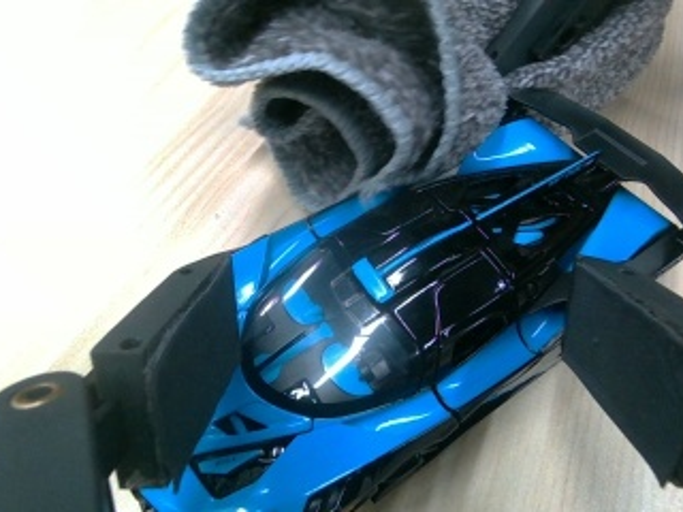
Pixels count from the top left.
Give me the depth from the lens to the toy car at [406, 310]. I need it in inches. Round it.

4 inches

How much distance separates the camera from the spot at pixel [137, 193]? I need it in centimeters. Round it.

16 centimeters

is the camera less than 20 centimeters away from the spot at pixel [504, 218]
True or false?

True

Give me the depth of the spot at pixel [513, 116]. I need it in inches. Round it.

5 inches

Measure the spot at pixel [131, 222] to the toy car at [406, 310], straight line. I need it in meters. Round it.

0.10 meters

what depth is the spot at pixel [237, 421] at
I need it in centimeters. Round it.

9 centimeters

